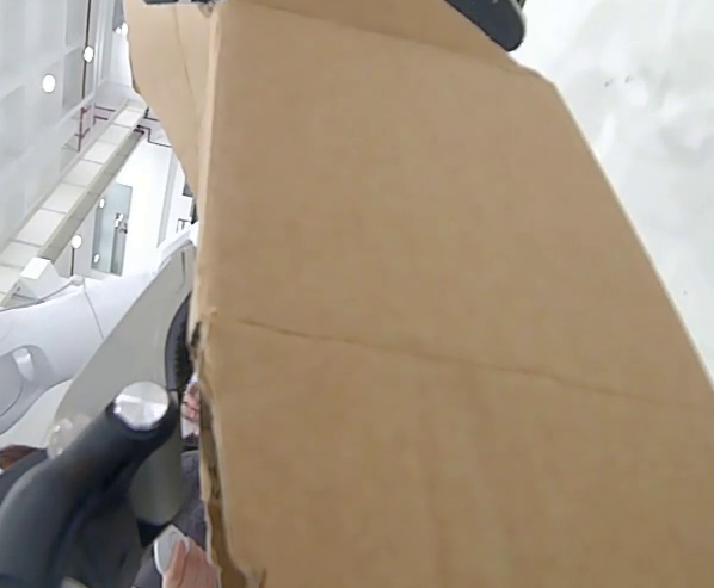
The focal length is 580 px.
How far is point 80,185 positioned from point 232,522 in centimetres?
728.6

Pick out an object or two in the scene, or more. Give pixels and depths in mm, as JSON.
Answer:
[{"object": "carton panel", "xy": [441, 377], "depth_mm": 79}]

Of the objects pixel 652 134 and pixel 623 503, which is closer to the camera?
pixel 623 503

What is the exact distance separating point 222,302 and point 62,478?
0.102 ft

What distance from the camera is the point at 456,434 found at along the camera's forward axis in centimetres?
7.6

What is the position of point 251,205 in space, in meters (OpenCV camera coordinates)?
(-0.016, -0.013, 0.080)

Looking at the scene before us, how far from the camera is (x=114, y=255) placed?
618.9 centimetres

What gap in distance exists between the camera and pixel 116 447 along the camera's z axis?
0.244 feet

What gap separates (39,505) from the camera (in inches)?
2.57

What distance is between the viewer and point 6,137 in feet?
19.05

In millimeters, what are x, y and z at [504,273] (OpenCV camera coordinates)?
(21, -3, 91)

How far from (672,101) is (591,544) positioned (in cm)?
36.1

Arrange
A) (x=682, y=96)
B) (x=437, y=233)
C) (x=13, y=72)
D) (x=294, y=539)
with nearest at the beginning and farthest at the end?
(x=294, y=539) < (x=437, y=233) < (x=682, y=96) < (x=13, y=72)

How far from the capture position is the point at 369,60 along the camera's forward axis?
0.344 ft

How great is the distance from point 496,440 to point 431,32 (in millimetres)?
81

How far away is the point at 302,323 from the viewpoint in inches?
2.93

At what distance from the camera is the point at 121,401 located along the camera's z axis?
0.264ft

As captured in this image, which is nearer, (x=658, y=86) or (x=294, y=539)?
(x=294, y=539)
